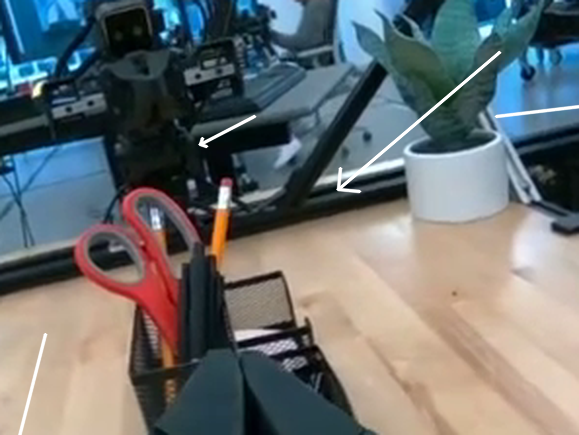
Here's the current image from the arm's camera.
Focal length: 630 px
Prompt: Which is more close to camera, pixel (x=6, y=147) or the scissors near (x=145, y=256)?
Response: The scissors near (x=145, y=256)

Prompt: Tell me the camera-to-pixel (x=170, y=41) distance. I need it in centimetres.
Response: Approximately 60.0 cm

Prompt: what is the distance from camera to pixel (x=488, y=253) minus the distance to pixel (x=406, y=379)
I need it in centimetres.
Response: Approximately 17.1 cm

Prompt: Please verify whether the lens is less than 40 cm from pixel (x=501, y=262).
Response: No

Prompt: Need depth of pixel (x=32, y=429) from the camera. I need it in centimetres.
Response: Approximately 43.1 cm

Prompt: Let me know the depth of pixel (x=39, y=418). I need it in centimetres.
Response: Approximately 44.4 cm

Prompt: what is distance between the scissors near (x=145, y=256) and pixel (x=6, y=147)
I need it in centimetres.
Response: Approximately 106.6 cm

